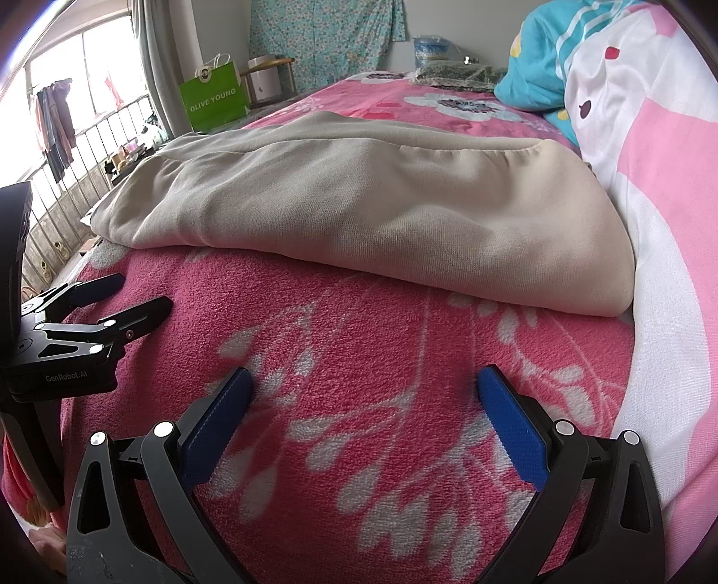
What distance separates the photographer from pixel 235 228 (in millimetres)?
145

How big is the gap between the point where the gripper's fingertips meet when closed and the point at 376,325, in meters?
0.025

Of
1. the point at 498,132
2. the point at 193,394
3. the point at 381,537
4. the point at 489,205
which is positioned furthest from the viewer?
the point at 498,132

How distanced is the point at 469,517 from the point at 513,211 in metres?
0.161

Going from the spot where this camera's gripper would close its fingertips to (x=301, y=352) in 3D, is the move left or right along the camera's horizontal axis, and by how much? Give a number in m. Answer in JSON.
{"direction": "left", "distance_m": 0.028}

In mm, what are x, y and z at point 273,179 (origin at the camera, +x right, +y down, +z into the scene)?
(-53, -73, 156)

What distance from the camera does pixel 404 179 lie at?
15.6 centimetres

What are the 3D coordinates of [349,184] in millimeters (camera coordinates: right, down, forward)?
(-6, -61, 142)

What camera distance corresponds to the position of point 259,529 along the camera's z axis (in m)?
0.075

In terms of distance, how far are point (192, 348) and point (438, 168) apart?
0.180 metres

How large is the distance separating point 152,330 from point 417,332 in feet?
0.489

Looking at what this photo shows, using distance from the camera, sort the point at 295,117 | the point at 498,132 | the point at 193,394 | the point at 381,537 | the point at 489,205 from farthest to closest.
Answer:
the point at 295,117
the point at 498,132
the point at 489,205
the point at 193,394
the point at 381,537

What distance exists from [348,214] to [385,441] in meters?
0.103

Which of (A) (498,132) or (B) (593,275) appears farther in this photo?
(A) (498,132)

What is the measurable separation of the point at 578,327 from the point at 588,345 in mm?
13

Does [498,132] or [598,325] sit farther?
[498,132]

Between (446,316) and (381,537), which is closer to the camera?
(381,537)

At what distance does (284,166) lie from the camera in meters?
0.163

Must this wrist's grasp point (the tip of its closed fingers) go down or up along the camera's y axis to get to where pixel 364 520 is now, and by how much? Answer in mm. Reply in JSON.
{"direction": "down", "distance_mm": 44}

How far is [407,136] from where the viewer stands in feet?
0.637

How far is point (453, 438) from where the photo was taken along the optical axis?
0.098 metres

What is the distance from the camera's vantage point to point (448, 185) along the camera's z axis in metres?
0.157

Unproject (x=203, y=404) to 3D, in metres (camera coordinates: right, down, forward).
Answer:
(-0.052, 0.035, 0.079)

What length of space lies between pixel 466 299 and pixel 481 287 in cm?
1.6

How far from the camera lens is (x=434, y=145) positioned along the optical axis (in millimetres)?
188

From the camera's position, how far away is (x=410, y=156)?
174mm

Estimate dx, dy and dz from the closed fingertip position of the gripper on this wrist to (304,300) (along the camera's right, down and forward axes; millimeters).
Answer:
(-30, -36, 15)
